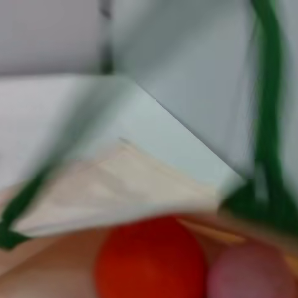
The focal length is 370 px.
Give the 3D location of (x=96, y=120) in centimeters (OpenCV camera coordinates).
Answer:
(-8.1, -4.3, 58.0)

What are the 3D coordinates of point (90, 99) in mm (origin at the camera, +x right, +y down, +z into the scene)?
(-100, -84, 643)

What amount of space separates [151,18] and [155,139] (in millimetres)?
212

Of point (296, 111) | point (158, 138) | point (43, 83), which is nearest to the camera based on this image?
point (296, 111)

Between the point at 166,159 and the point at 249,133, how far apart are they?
11.3 centimetres

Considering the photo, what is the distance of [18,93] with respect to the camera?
2.116ft

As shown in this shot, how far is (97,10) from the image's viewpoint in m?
0.697

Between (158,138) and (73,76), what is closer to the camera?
(158,138)

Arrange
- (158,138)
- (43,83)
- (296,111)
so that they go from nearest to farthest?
(296,111) < (158,138) < (43,83)

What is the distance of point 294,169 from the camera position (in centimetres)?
42.0

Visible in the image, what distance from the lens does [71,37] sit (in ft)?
2.283

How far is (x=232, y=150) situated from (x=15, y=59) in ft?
1.346

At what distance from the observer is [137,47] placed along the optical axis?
0.677 m

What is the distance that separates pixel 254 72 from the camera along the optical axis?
1.443ft

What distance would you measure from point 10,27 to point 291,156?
1.618ft

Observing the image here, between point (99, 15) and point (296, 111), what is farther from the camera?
point (99, 15)

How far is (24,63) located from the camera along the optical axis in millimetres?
676

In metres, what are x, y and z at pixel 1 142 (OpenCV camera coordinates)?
(-0.196, -0.009, 0.509)

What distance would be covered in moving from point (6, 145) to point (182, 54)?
0.280m

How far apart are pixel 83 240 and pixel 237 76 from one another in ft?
0.890

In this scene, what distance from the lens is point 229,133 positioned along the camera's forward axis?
1.654 ft

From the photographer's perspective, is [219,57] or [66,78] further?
[66,78]

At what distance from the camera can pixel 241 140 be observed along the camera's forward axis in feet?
1.595
